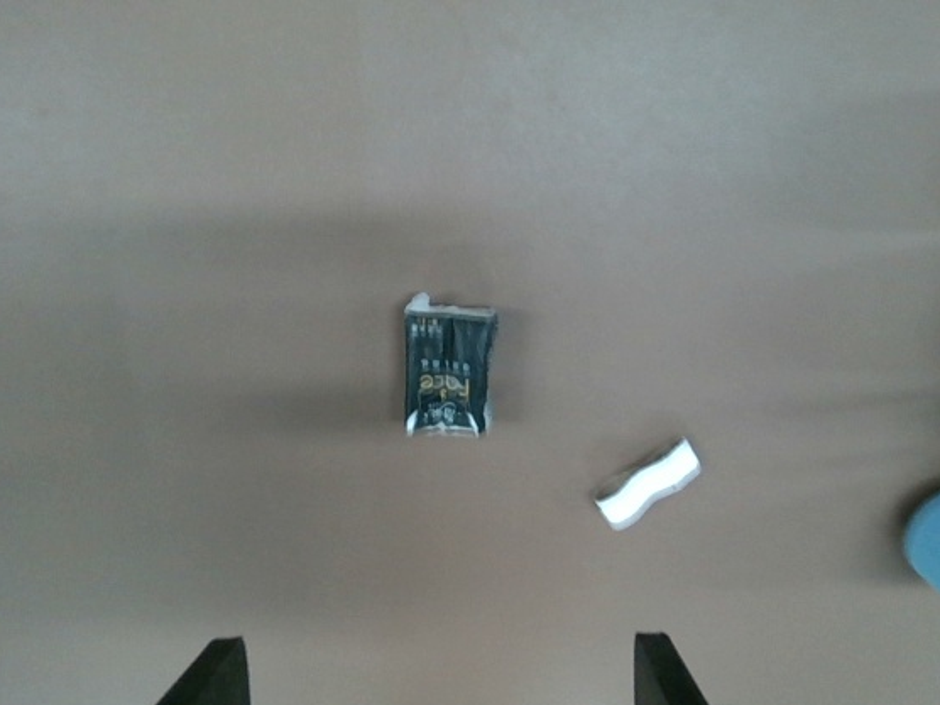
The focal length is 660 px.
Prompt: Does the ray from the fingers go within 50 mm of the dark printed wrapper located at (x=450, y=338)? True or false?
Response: false

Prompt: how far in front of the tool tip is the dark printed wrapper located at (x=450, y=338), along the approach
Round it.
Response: 22 cm

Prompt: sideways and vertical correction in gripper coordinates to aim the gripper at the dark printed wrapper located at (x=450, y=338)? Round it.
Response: left: 1 cm / up: 7 cm

